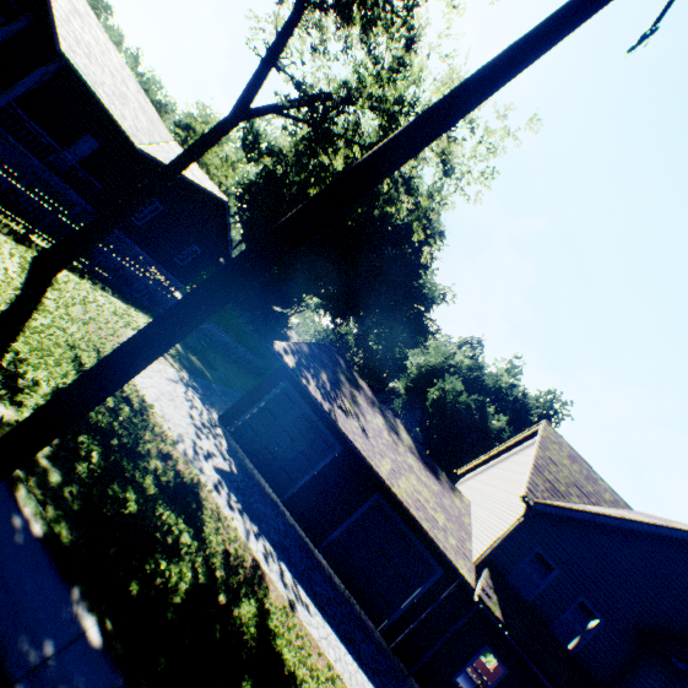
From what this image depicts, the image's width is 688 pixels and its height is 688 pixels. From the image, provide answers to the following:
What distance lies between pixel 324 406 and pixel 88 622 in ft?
32.0

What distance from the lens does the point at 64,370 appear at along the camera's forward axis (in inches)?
326

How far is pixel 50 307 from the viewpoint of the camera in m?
9.88

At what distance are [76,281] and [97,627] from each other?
11515mm

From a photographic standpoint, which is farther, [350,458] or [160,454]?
[350,458]

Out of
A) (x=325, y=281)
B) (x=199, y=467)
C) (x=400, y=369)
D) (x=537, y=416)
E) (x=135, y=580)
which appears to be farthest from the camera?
(x=400, y=369)

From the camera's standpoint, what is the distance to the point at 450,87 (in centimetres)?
1268

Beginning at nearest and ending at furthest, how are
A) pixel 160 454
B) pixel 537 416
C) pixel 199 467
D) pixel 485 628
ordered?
1. pixel 160 454
2. pixel 199 467
3. pixel 485 628
4. pixel 537 416

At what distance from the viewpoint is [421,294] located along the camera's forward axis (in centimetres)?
4400

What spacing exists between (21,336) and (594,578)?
18.0 meters

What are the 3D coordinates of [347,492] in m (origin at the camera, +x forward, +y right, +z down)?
(14.49, 0.15, 5.51)

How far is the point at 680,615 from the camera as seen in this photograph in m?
13.0

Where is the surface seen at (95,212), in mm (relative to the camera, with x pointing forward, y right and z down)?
(18700, -11704, -6160)

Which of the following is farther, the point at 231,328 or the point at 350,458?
the point at 231,328

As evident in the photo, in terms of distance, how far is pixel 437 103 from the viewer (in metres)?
2.78

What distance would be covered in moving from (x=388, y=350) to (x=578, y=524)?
33733 mm

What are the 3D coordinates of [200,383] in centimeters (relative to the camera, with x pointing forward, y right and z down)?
(1709, -620, 172)

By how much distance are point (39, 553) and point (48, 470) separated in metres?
1.59

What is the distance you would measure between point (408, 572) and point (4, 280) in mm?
14569

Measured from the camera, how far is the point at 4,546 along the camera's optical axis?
438 cm

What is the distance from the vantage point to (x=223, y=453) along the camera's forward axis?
516 inches

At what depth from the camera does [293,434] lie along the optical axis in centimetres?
1514
